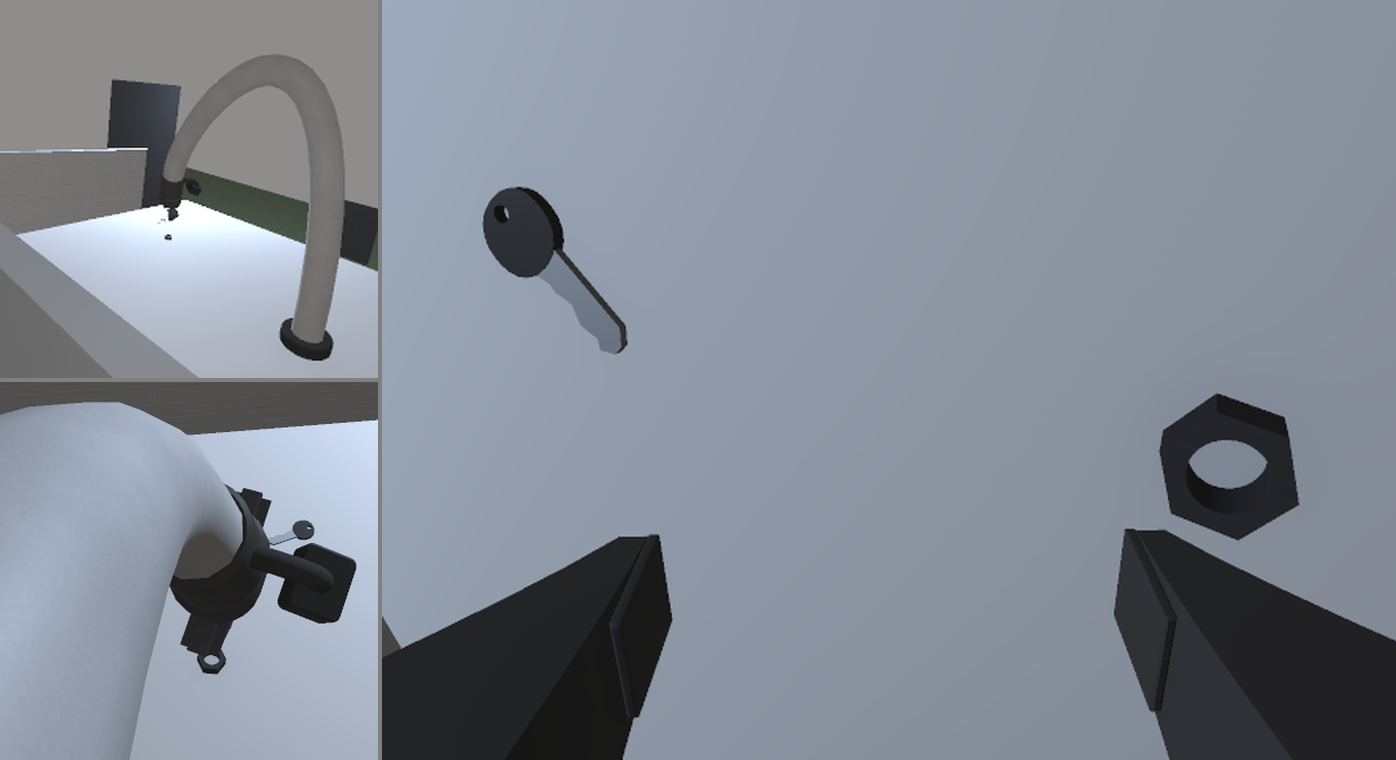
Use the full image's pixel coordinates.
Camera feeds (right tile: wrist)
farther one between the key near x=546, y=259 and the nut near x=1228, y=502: the key
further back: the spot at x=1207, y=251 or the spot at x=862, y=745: the spot at x=862, y=745
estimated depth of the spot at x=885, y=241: 15.1cm
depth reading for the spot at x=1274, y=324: 13.1cm
